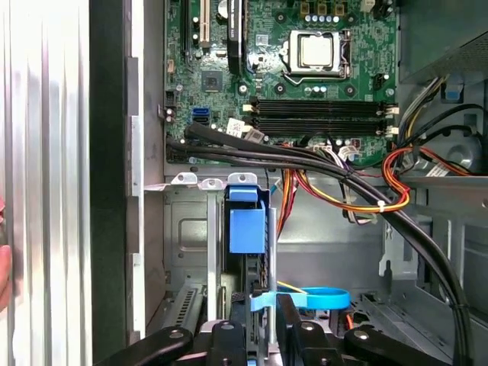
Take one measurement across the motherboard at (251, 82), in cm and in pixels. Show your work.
Actual span ~ 24.5 cm
Edge pixels: (165, 82), (395, 82)
Span in the image = 395 - 165 = 230 px
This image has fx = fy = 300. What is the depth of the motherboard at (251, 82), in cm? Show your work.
Depth = focal length * actual span / span in the image = 300 * 24.5 / 230 = 32.0 cm
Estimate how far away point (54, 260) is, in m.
0.33
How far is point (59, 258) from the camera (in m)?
0.33
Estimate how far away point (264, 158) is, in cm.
24.7
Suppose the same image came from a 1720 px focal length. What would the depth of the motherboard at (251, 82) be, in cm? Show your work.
Depth = focal length * actual span / span in the image = 1720 * 24.5 / 230 = 183.2 cm
